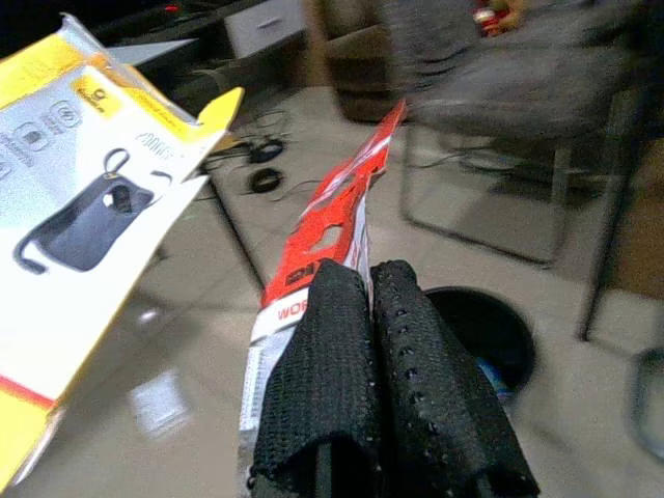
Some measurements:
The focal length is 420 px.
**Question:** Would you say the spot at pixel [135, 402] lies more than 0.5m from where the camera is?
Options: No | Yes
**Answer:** Yes

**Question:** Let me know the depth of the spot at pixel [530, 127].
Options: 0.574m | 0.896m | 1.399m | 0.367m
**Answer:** 0.896m

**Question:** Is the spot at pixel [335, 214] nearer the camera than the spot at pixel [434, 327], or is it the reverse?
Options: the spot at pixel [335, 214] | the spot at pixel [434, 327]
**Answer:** the spot at pixel [434, 327]

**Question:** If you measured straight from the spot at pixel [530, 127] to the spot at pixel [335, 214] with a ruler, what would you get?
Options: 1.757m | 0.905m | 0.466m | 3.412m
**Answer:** 0.905m

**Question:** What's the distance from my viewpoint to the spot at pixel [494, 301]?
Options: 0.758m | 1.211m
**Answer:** 0.758m

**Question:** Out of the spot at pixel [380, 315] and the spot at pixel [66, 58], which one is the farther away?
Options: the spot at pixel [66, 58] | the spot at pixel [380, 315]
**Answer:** the spot at pixel [66, 58]

